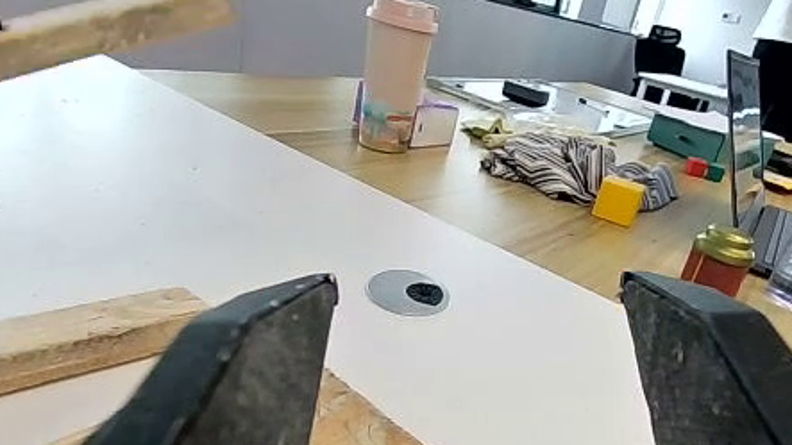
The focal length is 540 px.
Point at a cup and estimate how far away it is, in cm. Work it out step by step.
Location: (401, 25)
Endpoints: (371, 147), (407, 1)
Span in the image = sqrt((407 - 371)**2 + (147 - 1)**2) = 150 px
Physical span ~ 18.1 cm
Depth = focal length * physical span / span in the image = 540 * 18.1 / 150 = 65.2 cm
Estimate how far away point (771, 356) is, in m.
0.065
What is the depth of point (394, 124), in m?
0.708
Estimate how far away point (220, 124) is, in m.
0.660
